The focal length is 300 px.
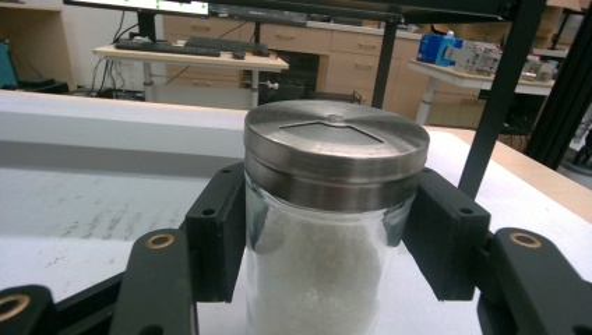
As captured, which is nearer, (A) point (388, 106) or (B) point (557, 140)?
(B) point (557, 140)

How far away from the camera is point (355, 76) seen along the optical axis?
98.07 inches

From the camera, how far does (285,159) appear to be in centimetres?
7.5

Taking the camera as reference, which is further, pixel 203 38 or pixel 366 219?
pixel 203 38

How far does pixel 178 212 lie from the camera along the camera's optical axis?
265 mm

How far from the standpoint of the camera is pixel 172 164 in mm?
351

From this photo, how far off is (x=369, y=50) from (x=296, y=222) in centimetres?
258.1

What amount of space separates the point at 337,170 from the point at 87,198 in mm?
283

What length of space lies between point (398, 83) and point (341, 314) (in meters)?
2.664

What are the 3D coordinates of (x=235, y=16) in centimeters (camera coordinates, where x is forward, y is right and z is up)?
(164.4, -32.7, 82.2)

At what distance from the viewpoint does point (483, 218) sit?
3.01 inches

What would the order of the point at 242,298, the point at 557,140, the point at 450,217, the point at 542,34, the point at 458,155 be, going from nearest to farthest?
the point at 450,217 < the point at 242,298 < the point at 458,155 < the point at 557,140 < the point at 542,34

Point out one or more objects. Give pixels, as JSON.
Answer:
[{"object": "glass jar", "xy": [328, 257]}]

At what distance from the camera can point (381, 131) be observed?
88 millimetres

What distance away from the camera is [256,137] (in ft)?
0.260

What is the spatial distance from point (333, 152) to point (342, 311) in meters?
0.049

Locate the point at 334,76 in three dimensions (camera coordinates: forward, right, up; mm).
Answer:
(2494, 319, 748)

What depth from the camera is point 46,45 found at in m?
2.791
